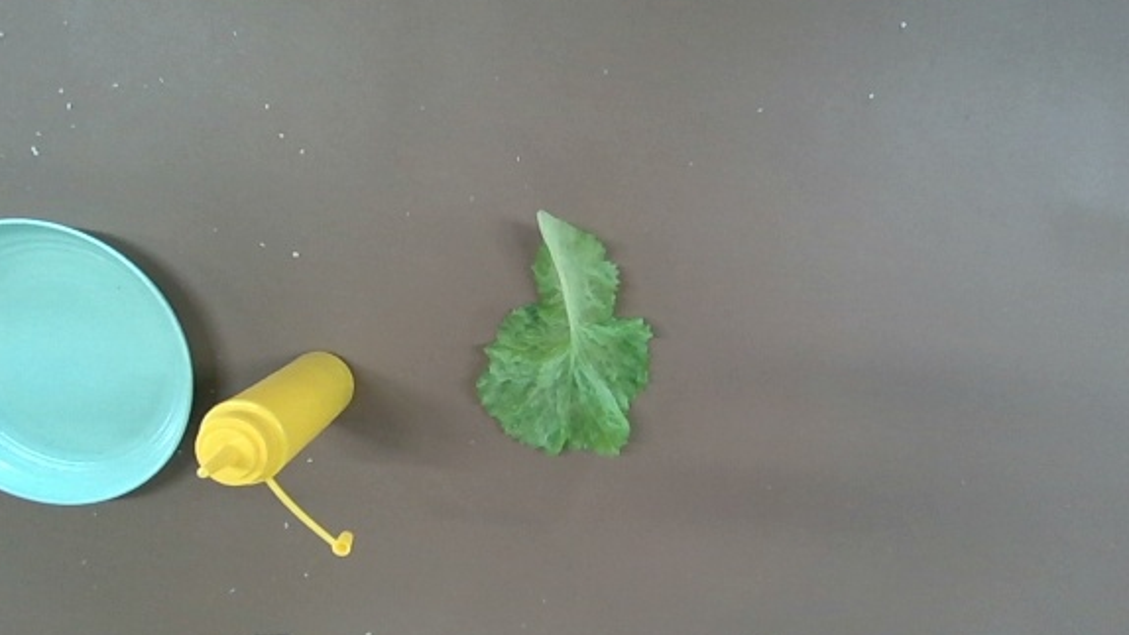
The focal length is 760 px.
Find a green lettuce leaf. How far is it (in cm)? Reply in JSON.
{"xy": [569, 364], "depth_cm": 51.5}
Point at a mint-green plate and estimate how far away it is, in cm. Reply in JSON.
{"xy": [65, 380], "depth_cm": 53.2}
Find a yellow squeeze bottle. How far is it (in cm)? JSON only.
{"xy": [258, 429], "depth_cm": 39.5}
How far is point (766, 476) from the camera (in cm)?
55.8
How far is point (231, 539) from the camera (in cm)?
57.1
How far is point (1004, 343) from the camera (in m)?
0.53
